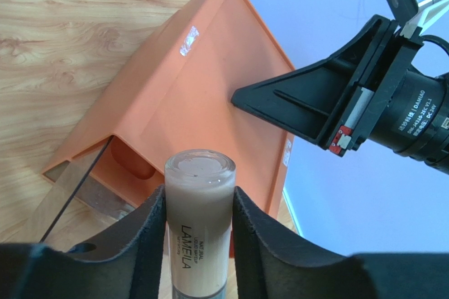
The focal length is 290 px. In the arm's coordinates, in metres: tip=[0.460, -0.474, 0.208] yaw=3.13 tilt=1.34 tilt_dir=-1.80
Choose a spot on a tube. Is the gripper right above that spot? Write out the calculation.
Tube: at (200, 169)
Where the gripper would land: (65, 227)
Gap right in the image: about -0.016 m (measured in the arm's xy plane; from this camera angle, the point appears right of the landing spot)
Gap up in the image: about 0.005 m
Image right, in the arm's axes = (cos(yaw), sin(yaw)) = (cos(3.13), sin(3.13)) = (-1.000, 0.012)
Image up, in the arm's axes = (-sin(yaw), cos(yaw)) = (-0.012, -1.000)
Move = gap right * image right + gap up * image up = -0.016 * (-1.000, 0.012) + 0.005 * (-0.012, -1.000) = (0.016, -0.005) m
Goal = tip + move = (0.460, -0.474) + (0.016, -0.005) = (0.476, -0.479) m
Distance to move = sqrt(0.016^2 + (-0.005)^2) = 0.017 m
Lined up (within 0.02 m)? 0.017 < 0.02, so yes
